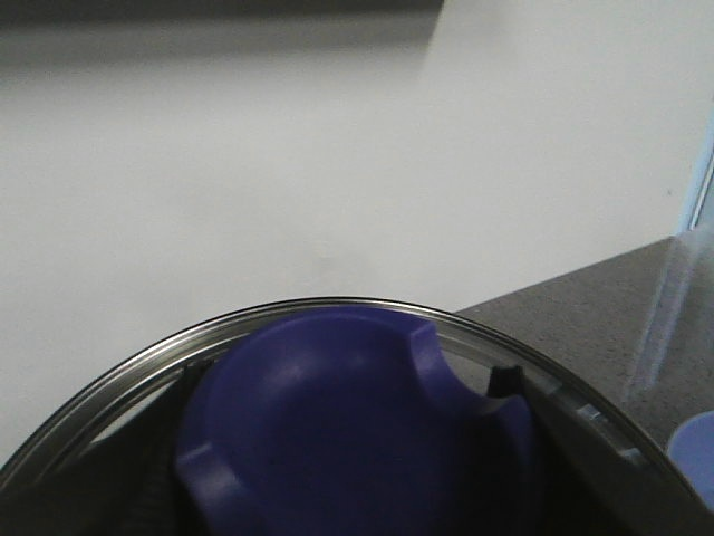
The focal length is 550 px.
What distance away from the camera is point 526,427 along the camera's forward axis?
9.5 cm

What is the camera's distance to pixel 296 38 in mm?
342

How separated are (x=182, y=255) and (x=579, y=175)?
0.39 m

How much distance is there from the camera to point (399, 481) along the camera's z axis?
0.318 feet

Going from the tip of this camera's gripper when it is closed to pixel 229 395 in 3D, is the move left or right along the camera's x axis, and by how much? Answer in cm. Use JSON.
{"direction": "left", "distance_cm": 2.3}

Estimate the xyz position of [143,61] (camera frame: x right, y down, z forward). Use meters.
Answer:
(-0.118, -0.101, 0.305)

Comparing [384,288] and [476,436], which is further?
[384,288]

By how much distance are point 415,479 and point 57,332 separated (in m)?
0.32

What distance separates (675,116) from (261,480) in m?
0.63

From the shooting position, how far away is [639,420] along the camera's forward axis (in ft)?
1.43

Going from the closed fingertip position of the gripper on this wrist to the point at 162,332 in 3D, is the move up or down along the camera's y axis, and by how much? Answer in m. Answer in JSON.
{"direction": "down", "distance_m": 0.028}

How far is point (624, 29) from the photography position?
487mm

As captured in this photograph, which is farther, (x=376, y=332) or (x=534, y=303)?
(x=534, y=303)

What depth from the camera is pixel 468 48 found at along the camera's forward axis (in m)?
0.41

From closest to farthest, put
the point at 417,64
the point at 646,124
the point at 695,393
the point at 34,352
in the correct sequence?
1. the point at 34,352
2. the point at 417,64
3. the point at 695,393
4. the point at 646,124

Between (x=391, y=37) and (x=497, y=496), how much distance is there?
13.28 inches

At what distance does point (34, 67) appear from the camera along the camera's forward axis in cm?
28.1

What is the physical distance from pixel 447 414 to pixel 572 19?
0.44 metres

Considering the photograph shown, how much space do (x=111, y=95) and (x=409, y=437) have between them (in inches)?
10.82

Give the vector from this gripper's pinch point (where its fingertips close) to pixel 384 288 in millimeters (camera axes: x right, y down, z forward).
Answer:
(24, 5, 369)

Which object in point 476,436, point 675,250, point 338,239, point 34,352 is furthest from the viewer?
point 675,250

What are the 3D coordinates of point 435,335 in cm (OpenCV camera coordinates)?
(1.6, 1.9, 11.4)

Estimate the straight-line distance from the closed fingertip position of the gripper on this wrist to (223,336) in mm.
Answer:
74

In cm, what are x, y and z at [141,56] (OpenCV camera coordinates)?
(-11.8, -10.3, 30.3)

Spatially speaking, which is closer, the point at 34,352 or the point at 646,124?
the point at 34,352

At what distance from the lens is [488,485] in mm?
94

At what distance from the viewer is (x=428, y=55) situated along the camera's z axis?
397mm
